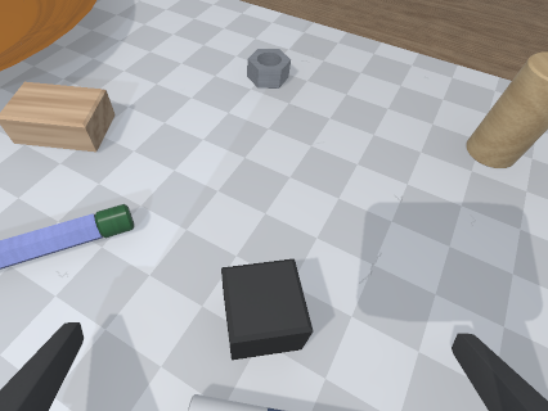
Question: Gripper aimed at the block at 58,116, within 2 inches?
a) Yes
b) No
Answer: b) No

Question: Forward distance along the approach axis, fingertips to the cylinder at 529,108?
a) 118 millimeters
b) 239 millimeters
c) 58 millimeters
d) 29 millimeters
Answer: c) 58 millimeters

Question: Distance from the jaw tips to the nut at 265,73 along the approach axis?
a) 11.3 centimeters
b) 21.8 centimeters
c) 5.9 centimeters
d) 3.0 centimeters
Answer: a) 11.3 centimeters

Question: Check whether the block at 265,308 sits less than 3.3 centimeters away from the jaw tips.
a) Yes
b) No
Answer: a) Yes

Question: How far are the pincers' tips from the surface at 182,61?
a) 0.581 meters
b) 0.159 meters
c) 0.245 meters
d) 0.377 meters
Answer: b) 0.159 meters

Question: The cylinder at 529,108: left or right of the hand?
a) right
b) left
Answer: a) right

